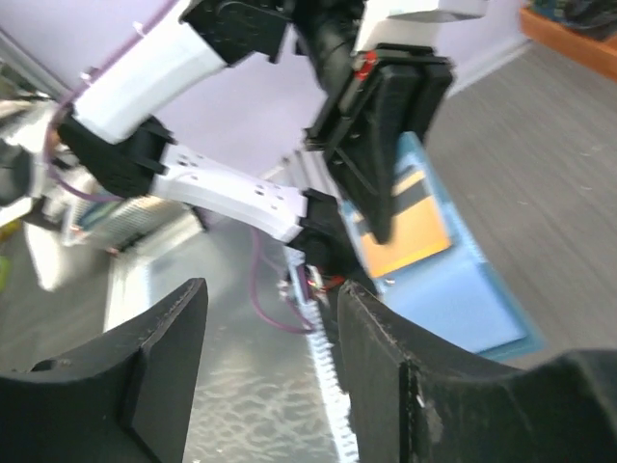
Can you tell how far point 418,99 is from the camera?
About 278 mm from the camera.

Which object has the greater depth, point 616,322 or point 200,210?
I think point 200,210.

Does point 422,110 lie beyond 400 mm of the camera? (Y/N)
N

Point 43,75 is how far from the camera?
The depth is 589 mm.

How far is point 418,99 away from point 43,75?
Estimated: 577 mm.

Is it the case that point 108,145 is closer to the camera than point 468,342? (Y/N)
N

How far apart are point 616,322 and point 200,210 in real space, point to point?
751 mm

